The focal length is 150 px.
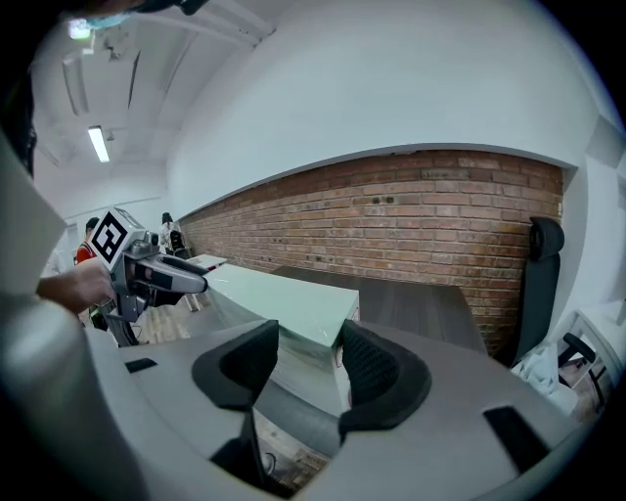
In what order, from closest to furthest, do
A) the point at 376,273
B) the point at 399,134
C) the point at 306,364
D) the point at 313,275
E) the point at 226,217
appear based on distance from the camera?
the point at 306,364 < the point at 399,134 < the point at 376,273 < the point at 313,275 < the point at 226,217

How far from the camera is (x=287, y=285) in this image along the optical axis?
4.96 inches

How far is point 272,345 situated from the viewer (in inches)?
3.25

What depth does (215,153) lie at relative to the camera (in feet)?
3.828

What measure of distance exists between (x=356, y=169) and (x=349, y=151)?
5.85 inches

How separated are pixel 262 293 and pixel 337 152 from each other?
2.388 ft

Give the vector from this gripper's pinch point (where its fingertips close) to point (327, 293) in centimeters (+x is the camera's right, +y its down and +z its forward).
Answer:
(1.9, -1.7, 0.7)

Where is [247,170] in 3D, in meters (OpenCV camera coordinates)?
(-0.476, -0.571, 0.981)

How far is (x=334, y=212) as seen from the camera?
87.0 centimetres

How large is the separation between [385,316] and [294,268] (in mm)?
747

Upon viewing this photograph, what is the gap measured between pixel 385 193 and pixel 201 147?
2.019 m

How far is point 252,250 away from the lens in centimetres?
141.2

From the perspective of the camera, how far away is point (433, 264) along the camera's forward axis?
0.639 m

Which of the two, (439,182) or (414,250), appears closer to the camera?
(439,182)

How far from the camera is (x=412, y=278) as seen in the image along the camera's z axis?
71.6 centimetres

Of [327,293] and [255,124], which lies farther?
[255,124]

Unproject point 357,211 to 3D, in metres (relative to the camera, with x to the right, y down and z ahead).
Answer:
(0.256, -0.199, 0.796)

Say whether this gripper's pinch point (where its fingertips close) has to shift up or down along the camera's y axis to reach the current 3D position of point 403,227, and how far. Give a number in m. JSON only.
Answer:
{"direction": "up", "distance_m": 0.155}

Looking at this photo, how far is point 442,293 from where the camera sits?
570 millimetres

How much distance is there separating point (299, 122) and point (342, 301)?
93.4 centimetres

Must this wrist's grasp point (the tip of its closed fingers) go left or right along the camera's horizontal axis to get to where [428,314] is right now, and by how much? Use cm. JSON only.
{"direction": "right", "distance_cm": 47.8}

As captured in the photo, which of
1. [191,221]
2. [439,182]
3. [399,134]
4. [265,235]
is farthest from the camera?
[191,221]

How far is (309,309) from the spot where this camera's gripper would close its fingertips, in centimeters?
0.8

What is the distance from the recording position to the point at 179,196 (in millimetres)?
2153

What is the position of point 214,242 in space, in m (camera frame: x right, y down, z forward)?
(-1.392, -0.072, 1.897)

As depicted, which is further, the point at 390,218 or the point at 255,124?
the point at 255,124

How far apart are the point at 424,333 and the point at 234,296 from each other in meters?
0.596
